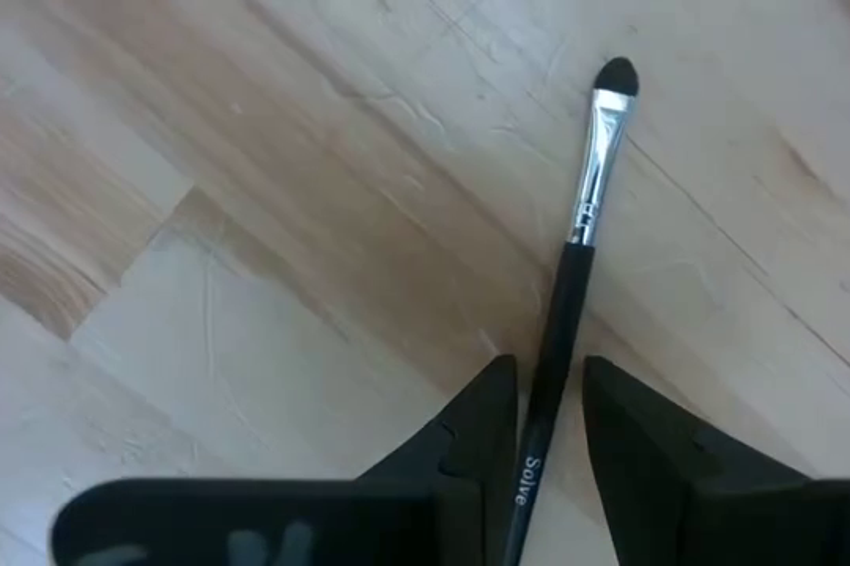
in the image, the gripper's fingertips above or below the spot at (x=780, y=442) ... above
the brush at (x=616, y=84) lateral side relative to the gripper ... right
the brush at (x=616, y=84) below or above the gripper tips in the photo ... above
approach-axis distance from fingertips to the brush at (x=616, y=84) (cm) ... 1.2
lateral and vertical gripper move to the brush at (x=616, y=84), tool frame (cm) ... 1.2 to the right, 5.8 up
